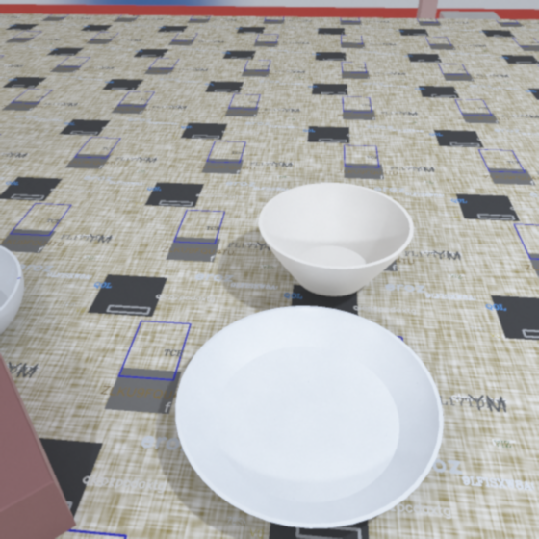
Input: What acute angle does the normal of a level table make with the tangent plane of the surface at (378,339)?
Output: 45°
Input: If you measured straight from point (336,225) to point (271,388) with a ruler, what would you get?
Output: 16.7 centimetres
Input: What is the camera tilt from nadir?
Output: 51°
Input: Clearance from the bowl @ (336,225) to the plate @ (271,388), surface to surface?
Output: 1.9 centimetres
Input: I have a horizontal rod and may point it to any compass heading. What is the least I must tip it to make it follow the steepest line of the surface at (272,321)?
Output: 44°
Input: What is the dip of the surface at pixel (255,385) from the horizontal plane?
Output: 0°
